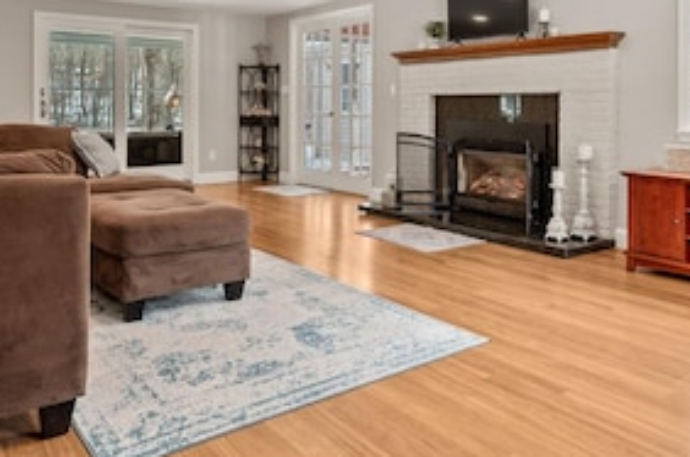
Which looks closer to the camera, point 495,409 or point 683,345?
point 495,409

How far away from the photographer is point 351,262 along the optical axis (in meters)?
4.28

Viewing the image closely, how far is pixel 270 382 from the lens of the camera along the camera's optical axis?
8.27ft

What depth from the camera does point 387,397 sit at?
2408mm

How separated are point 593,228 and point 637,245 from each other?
628mm

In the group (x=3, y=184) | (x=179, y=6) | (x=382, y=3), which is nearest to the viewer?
(x=3, y=184)

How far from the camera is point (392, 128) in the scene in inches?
251

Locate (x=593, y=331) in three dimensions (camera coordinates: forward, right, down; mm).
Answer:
(3017, 1123, 438)

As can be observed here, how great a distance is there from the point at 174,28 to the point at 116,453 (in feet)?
21.6

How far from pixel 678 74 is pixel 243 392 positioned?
11.0 ft

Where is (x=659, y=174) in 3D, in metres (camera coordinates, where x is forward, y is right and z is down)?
(3.86, 1.89, -0.34)

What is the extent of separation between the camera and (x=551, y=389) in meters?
2.44

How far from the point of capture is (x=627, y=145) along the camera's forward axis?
4.45m

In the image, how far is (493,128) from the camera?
5288mm

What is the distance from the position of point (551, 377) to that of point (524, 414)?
0.33m

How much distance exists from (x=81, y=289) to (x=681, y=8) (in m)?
3.84

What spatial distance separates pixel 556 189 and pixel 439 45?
1.85 meters

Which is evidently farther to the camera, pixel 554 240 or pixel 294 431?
pixel 554 240

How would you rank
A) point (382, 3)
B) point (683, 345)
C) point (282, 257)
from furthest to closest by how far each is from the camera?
point (382, 3)
point (282, 257)
point (683, 345)

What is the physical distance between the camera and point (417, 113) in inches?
232

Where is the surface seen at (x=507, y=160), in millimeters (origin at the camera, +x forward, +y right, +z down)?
(5269, 1335, -582)

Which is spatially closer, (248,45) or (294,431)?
(294,431)

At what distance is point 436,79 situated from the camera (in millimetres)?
5627
